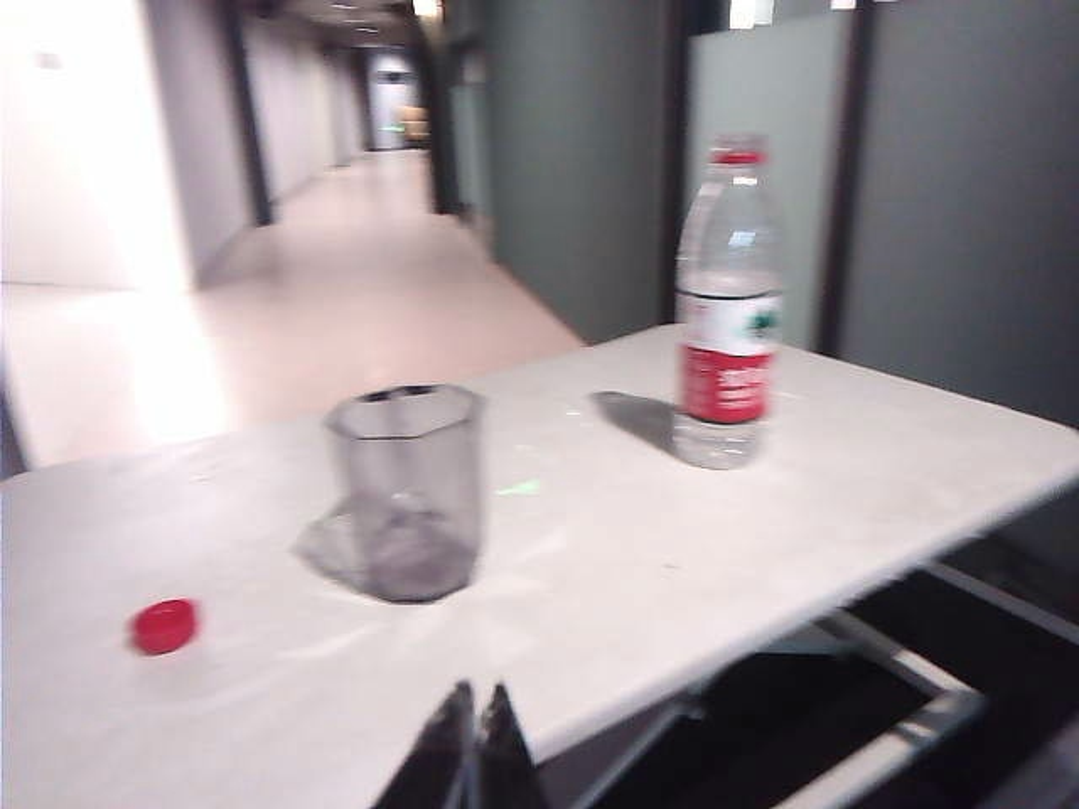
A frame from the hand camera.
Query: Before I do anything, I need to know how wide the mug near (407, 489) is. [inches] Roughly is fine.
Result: I'd say 3 in.
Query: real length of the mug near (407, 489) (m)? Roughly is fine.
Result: Around 0.12 m, longest side.
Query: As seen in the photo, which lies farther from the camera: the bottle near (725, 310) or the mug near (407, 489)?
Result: That's the bottle.
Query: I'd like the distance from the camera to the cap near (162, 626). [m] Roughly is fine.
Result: Roughly 0.40 m.
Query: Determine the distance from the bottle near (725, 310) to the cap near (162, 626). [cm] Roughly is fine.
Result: Just about 38 cm.
